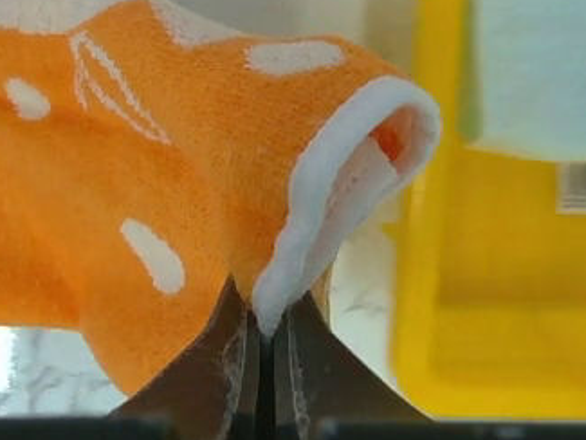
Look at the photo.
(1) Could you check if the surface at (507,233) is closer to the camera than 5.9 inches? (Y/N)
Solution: N
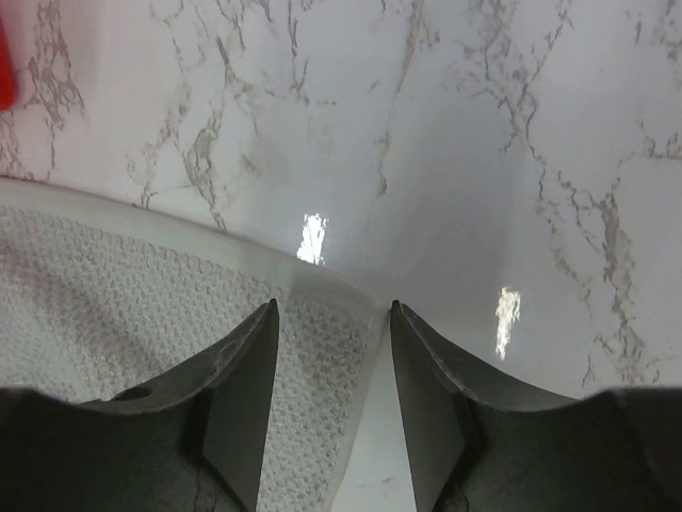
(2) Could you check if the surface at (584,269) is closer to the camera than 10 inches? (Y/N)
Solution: Y
